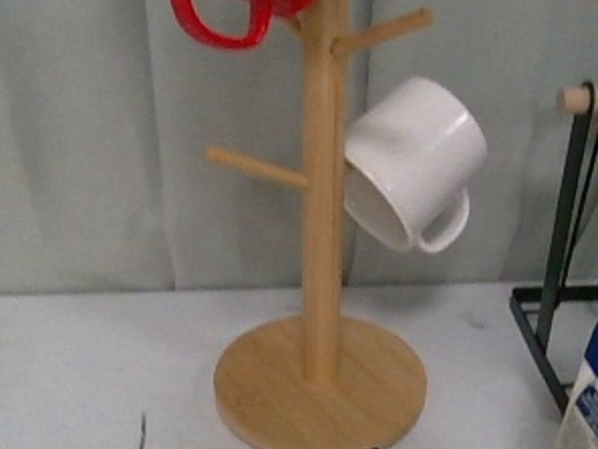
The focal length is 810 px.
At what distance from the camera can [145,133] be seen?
0.49 m

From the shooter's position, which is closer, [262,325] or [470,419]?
[470,419]

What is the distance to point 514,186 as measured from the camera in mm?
530

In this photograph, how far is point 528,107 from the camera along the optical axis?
49.4cm

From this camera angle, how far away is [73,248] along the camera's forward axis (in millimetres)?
539

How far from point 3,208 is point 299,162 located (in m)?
0.19

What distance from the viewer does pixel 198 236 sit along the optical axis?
0.54 metres

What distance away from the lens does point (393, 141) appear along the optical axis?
40.9 centimetres

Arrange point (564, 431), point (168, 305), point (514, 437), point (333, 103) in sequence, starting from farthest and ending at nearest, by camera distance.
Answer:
point (168, 305) → point (514, 437) → point (333, 103) → point (564, 431)

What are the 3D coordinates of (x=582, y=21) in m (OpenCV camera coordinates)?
(0.164, -0.117, 0.474)

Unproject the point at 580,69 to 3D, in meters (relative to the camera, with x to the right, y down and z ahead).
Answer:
(0.170, -0.093, 0.492)

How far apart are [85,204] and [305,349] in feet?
0.57

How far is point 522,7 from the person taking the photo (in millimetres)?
454

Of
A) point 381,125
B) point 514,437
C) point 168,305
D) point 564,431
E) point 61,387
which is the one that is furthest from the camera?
point 168,305

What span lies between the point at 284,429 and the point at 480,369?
0.14m

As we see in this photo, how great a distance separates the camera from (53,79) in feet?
1.52

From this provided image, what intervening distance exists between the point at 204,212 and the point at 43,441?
0.17m

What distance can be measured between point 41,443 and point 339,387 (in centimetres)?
17.2

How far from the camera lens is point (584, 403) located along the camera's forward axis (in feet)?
1.05

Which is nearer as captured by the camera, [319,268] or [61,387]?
[319,268]

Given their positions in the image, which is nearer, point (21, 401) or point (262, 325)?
point (21, 401)

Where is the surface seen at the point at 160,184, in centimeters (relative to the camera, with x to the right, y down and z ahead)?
(-8.7, -2.5, 51.0)

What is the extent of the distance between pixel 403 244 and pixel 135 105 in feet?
0.58
